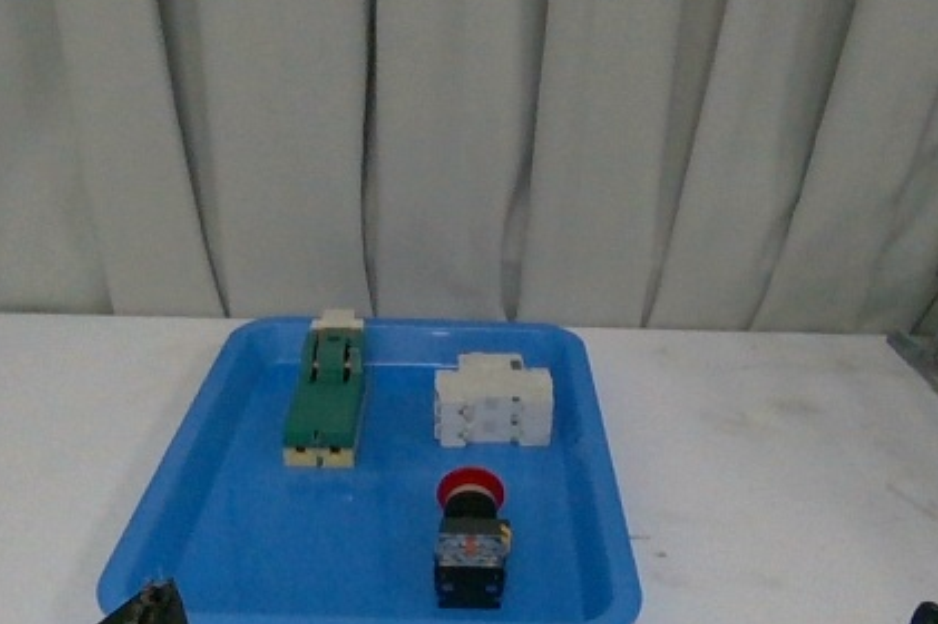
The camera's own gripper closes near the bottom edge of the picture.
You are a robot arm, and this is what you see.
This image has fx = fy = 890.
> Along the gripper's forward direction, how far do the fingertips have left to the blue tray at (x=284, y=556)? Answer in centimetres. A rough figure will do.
Roughly 30 centimeters ahead of the tips.
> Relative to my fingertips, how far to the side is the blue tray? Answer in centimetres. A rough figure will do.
Roughly 10 centimeters to the left for the blue tray.
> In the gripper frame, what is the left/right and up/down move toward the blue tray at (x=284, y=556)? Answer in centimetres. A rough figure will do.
The sideways and vertical offset from the gripper's axis to the blue tray at (x=284, y=556) is 10 centimeters to the left and 24 centimeters down.
